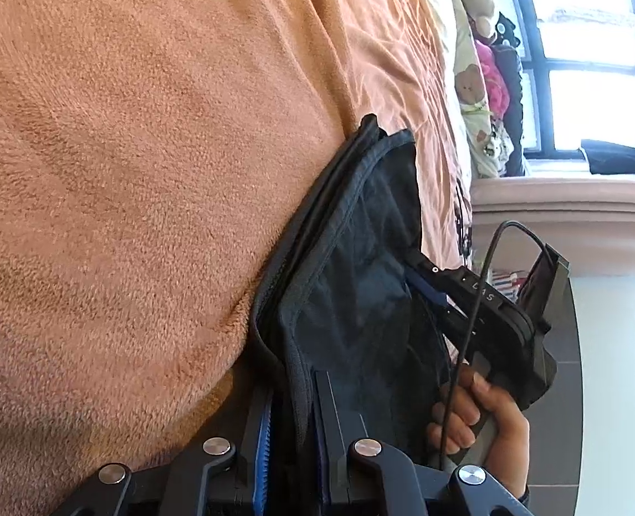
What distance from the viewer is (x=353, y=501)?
5.9 centimetres

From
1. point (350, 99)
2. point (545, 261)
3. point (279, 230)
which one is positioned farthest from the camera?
point (545, 261)

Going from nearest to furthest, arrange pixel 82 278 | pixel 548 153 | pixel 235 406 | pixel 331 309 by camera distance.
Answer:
1. pixel 82 278
2. pixel 235 406
3. pixel 331 309
4. pixel 548 153

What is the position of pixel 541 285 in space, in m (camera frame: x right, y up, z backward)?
(0.180, -0.017, -0.229)

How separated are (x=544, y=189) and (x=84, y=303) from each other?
75.16 inches

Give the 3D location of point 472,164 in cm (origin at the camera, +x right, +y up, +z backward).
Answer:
(83.7, 51.6, -165.8)

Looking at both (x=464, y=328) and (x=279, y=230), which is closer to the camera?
(x=279, y=230)

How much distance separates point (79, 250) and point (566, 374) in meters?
2.11

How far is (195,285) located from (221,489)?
0.06 meters

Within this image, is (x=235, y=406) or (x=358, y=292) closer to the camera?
(x=235, y=406)

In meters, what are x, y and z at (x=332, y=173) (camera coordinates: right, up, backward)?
(0.008, 0.043, -0.172)

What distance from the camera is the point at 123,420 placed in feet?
0.21

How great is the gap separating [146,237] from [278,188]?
0.221ft

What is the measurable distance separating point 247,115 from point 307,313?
0.08 m

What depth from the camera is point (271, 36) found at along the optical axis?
0.14m

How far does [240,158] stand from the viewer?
11.6 centimetres

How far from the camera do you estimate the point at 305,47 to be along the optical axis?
0.17 meters

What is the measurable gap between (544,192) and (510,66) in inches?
26.99

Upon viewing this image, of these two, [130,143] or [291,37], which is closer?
[130,143]

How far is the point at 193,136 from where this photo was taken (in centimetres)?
9.5

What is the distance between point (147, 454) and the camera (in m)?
0.07

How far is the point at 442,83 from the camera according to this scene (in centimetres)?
76.5

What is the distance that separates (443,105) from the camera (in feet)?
2.44
